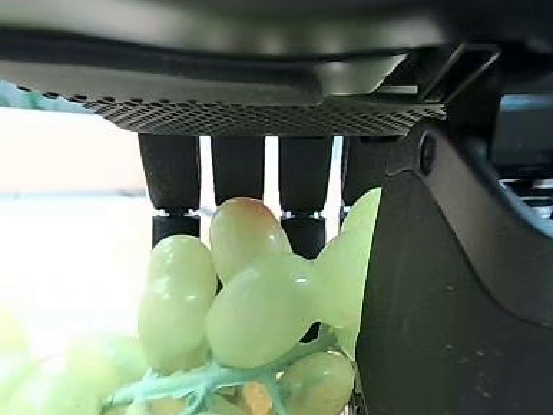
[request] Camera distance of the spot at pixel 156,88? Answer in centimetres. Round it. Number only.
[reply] 6
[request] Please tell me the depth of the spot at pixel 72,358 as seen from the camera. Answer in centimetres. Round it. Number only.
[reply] 10
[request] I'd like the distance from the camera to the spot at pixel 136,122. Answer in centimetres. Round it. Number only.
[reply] 9
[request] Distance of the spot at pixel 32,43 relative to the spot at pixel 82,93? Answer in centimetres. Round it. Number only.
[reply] 1
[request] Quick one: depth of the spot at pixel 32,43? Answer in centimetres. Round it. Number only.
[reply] 6
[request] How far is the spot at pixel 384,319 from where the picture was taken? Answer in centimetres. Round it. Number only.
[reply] 7
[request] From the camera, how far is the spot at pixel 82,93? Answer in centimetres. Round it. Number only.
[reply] 7
